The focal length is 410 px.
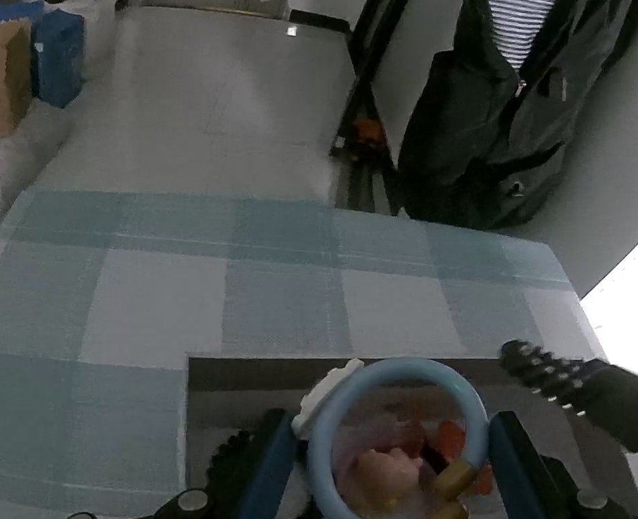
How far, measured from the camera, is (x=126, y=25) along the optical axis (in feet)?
5.26

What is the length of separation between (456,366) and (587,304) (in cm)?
38.2

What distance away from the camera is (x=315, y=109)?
1342mm

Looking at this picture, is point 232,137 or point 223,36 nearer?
point 232,137

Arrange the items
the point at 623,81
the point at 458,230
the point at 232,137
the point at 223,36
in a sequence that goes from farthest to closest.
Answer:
the point at 223,36
the point at 232,137
the point at 623,81
the point at 458,230

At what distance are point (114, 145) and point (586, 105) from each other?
1.03 meters

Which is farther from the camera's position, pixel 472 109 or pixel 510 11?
pixel 472 109

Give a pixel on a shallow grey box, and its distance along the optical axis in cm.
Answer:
(205, 398), 14.2 cm

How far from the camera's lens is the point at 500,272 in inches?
11.65

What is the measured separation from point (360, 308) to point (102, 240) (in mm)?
162

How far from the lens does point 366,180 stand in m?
1.08

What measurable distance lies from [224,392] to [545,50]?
1.506 feet

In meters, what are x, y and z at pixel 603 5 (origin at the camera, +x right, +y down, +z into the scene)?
(0.291, -0.303, 0.311)

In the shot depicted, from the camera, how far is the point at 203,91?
126.1 centimetres

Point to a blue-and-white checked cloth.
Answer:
(284, 292)

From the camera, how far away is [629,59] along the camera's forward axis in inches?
14.07

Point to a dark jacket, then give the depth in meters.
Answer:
(511, 106), 0.415 meters

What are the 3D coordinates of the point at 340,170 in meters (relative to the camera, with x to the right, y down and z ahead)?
(0.055, -0.245, 1.110)

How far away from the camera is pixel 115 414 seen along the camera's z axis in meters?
0.16

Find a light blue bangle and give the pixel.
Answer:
(476, 418)

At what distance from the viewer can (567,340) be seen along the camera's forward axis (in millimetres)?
261
